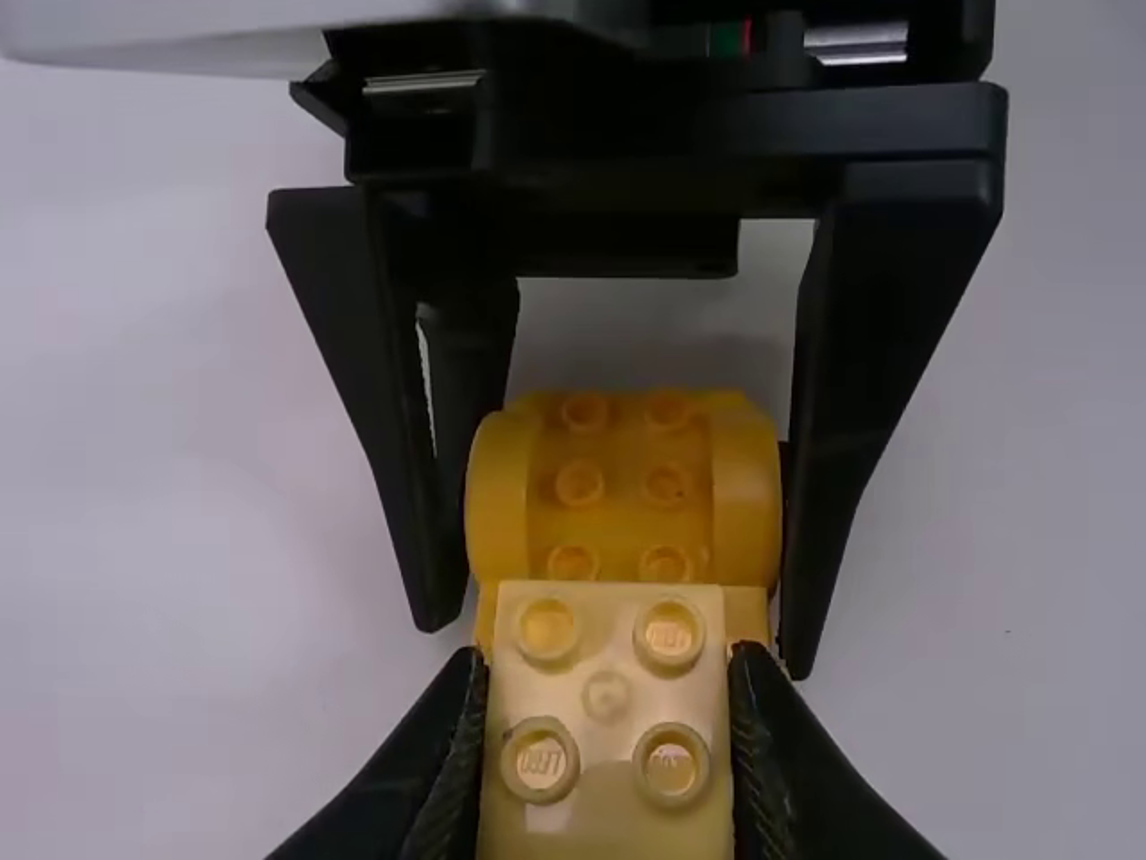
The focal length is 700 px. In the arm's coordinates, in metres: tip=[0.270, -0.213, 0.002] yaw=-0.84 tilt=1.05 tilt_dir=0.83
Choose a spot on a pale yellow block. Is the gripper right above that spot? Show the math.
Pale yellow block: pixel (607, 719)
Going straight down, the gripper lands at: (592, 690)
Error right in the picture ~ 0.002 m
Error up in the picture ~ -0.005 m
Picture right, in the arm's axes = (cos(yaw), sin(yaw)) = (cos(-0.84), sin(-0.84)) = (0.667, -0.745)
Picture up, in the arm's axes = (-sin(yaw), cos(yaw)) = (0.745, 0.667)
Move = error right * picture right + error up * picture up = 0.002 * (0.667, -0.745) + (-0.005) * (0.745, 0.667) = (-0.002, -0.005) m
Goal = tip + move = (0.270, -0.213) + (-0.002, -0.005) = (0.268, -0.218) m
Length of the move = sqrt((-0.002)**2 + (-0.005)**2) = 0.005 m
Lined up (within 0.02 m)? 0.005 < 0.02, so yes
